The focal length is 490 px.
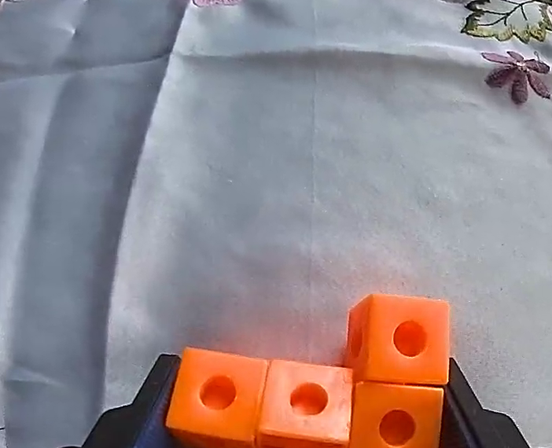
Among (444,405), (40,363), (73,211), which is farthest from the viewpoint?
(73,211)

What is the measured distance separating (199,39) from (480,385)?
15.1cm

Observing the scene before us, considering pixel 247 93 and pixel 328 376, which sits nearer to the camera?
pixel 328 376

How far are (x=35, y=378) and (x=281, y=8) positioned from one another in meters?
0.16

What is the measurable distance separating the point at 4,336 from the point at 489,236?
0.15m

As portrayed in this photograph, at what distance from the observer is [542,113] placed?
0.15 meters

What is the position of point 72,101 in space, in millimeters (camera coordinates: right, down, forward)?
(-75, -45, 162)

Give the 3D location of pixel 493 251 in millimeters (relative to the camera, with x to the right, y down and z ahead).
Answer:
(63, 8, 130)

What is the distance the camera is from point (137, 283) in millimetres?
130

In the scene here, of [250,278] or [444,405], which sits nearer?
[444,405]

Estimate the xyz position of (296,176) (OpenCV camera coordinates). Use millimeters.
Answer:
(6, -14, 144)

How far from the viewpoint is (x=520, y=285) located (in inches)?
4.91

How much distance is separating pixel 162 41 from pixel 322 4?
0.213ft

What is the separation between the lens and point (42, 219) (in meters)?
0.14

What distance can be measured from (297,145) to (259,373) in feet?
0.24

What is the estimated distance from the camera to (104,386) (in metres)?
0.12

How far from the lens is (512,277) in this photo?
12.6 centimetres

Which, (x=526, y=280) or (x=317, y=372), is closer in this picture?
(x=317, y=372)

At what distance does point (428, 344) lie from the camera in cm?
9.9

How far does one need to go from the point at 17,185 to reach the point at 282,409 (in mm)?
115

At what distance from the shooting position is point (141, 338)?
0.401ft

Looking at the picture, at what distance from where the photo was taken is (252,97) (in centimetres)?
15.9

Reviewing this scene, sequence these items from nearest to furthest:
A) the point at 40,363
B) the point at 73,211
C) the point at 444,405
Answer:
the point at 444,405
the point at 40,363
the point at 73,211
